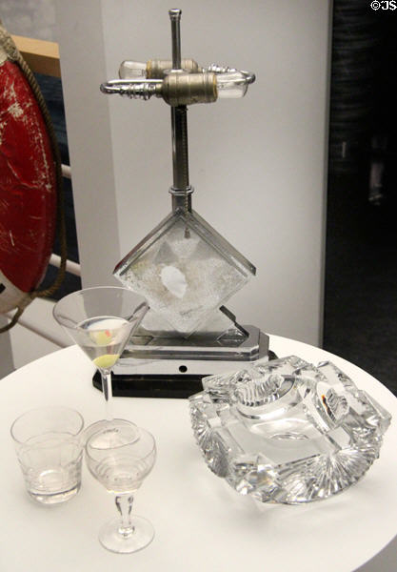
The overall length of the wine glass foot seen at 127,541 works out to 5.1 centimeters.
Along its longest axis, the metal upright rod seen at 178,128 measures 21.9 centimeters.
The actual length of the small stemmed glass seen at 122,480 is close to 12.4 centimeters.
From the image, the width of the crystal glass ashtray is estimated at 19.5 centimeters.
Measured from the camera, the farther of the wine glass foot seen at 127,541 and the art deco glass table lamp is the art deco glass table lamp.
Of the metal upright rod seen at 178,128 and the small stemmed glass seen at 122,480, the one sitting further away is the metal upright rod.
